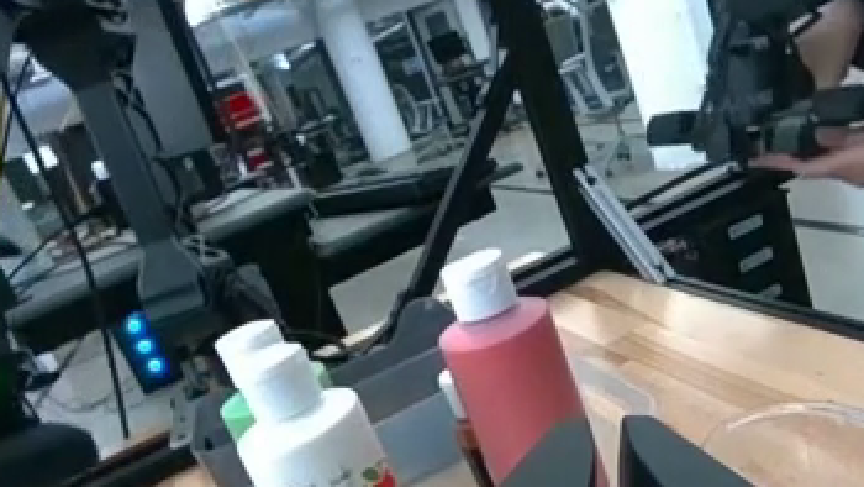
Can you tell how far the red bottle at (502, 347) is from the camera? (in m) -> Roughly 0.317 meters
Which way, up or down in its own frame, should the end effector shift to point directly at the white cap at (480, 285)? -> Down
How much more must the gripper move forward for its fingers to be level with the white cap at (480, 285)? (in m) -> Roughly 0.213 meters
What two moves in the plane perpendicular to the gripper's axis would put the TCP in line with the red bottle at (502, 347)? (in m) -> Left by 0.023 meters, then down by 0.068 meters
